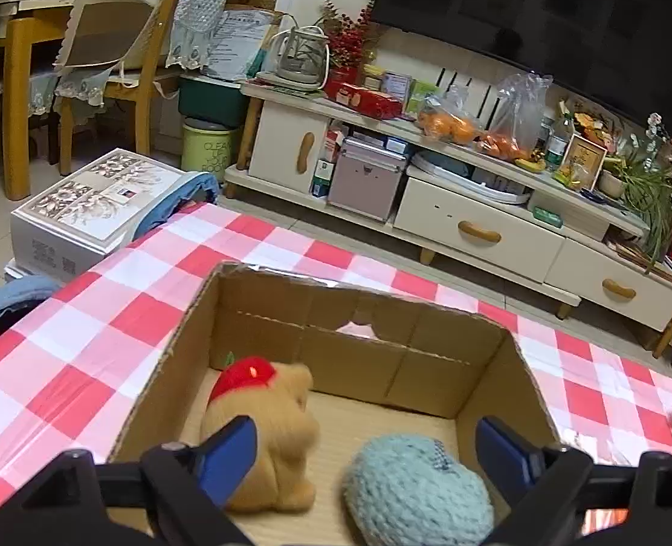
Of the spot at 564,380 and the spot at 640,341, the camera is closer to the spot at 564,380.
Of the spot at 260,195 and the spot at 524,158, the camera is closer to the spot at 524,158.
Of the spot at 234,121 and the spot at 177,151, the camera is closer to the spot at 234,121.
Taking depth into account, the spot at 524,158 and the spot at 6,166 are 5.4 ft apart.
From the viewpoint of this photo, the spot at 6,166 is 3.9 ft away.
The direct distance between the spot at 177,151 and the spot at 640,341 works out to 6.2 ft.
